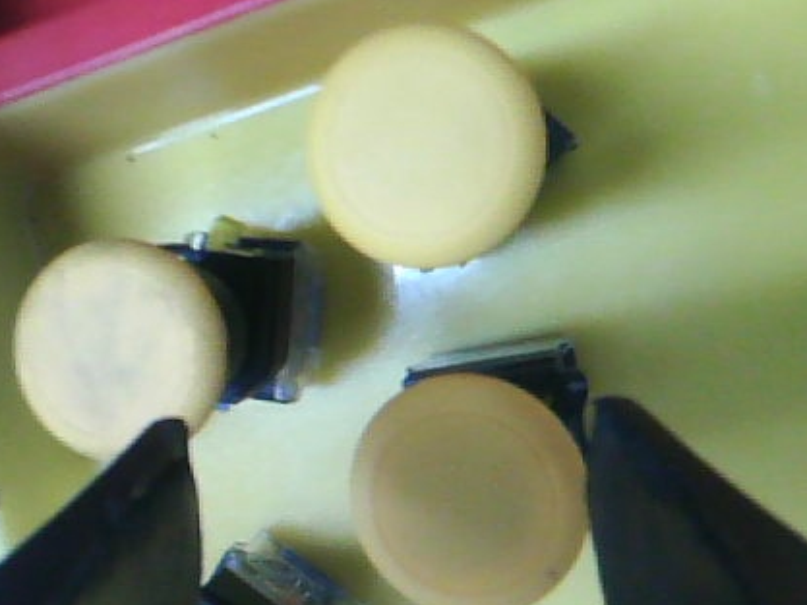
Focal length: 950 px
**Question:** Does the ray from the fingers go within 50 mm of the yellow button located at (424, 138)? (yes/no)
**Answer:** yes

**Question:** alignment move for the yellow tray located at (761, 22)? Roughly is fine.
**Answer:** right: 81 mm, up: 38 mm

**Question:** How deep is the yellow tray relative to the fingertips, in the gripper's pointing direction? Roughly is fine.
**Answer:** 119 mm

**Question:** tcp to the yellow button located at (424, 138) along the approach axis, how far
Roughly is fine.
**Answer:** 51 mm

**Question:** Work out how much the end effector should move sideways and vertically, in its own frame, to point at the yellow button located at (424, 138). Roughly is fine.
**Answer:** right: 3 mm, up: 30 mm

